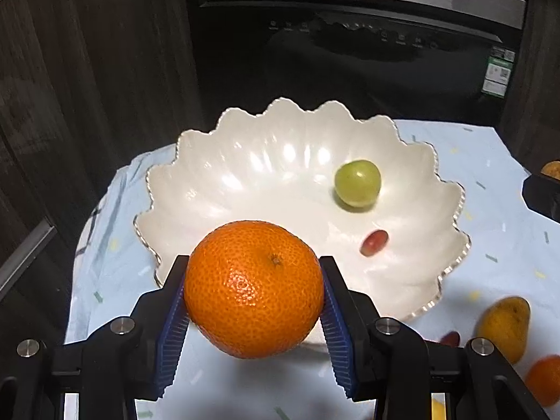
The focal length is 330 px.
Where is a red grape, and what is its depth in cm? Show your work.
Location: (374, 242)
Endpoints: (362, 255), (386, 231)
Size in pixels = sqrt((386 - 362)^2 + (255 - 231)^2) = 34 px
Real size ≈ 3.0 cm
Depth = focal length * real size / size in pixels = 330 * 3.0 / 34 = 29.1 cm
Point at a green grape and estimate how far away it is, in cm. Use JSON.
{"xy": [358, 183], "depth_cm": 30.0}
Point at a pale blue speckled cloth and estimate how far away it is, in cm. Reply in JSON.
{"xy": [521, 245], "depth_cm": 26.6}
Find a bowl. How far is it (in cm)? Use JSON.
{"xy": [205, 186], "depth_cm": 33.3}
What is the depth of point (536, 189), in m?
0.12
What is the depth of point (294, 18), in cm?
49.7
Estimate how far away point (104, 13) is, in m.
0.43
